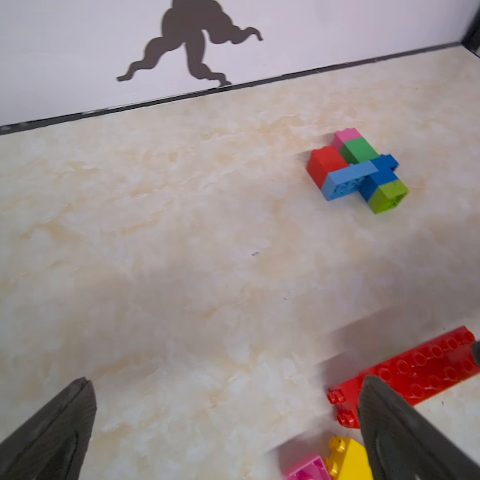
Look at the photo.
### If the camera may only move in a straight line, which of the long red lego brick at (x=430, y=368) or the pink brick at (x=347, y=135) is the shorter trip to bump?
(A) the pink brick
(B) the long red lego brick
(B) the long red lego brick

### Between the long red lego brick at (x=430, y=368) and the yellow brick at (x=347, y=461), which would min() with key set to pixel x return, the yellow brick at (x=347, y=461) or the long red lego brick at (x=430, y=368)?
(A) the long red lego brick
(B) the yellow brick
(B) the yellow brick

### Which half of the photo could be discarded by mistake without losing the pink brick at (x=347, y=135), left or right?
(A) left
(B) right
(A) left

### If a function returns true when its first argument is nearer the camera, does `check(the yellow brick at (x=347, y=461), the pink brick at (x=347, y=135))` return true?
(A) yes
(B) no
(A) yes

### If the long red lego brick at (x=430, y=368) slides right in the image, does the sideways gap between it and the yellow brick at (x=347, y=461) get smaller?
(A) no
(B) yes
(A) no

